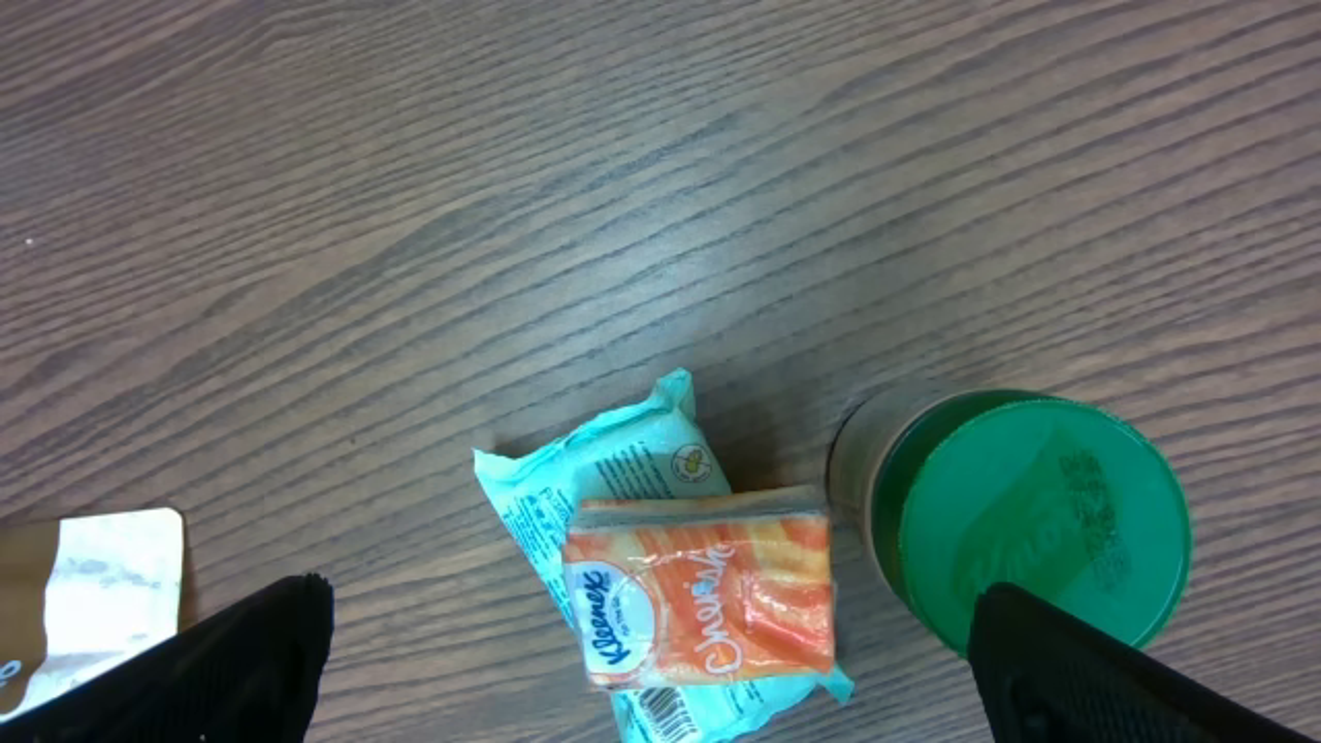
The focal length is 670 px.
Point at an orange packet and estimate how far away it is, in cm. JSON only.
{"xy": [694, 570], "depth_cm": 18.7}
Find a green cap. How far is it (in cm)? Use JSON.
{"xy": [1043, 504], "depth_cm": 15.2}
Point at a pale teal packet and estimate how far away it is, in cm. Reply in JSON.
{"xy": [634, 455], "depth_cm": 20.8}
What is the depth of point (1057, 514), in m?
0.152
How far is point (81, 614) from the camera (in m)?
0.253
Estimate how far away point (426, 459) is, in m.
0.245
